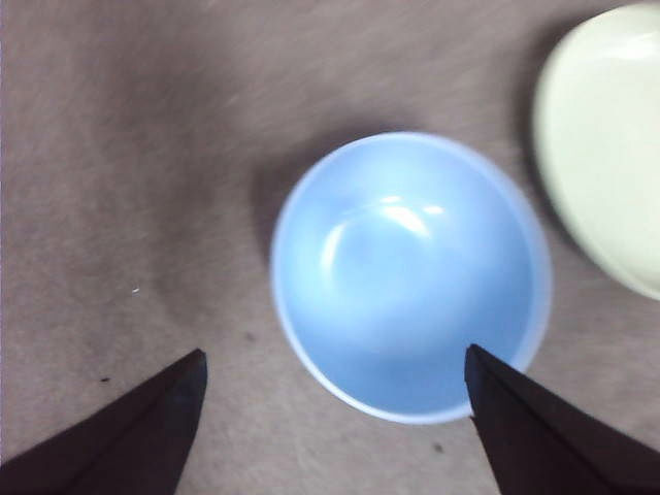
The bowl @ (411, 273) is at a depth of 270 millimetres.
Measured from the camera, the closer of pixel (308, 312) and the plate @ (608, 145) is pixel (308, 312).
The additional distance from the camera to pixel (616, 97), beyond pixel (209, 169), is 58 millimetres.
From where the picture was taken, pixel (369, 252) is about 266 millimetres away.
